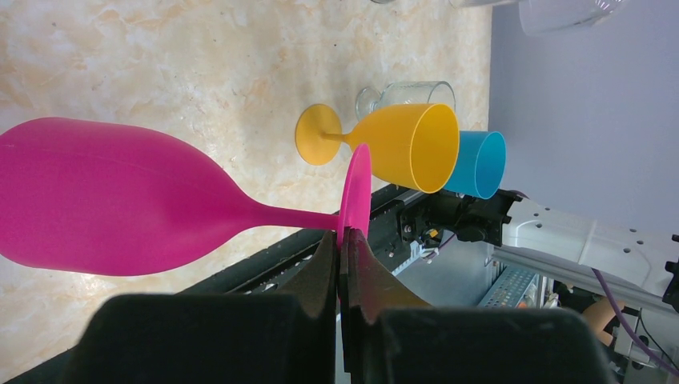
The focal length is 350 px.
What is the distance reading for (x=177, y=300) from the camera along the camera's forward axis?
3.4 centimetres

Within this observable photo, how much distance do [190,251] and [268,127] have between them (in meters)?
0.244

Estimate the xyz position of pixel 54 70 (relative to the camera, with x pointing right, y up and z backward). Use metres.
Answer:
(-0.209, 0.088, -0.246)

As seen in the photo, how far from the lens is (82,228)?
0.143 metres

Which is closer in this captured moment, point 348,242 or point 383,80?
point 348,242

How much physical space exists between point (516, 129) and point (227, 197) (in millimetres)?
793

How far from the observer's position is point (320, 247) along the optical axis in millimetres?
121

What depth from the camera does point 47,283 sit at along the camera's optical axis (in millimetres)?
267

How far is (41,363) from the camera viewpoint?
27.6 centimetres

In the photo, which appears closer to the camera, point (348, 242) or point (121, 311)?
point (121, 311)

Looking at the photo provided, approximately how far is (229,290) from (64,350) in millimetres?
148

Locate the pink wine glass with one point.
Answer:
(104, 199)

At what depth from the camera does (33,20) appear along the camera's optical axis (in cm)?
23.4

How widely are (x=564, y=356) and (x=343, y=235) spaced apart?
10.2cm

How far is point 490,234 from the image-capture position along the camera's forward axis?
534 mm

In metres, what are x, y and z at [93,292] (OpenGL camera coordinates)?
(-0.214, -0.085, -0.290)

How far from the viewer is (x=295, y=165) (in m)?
0.414

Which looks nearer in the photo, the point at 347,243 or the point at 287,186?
the point at 347,243
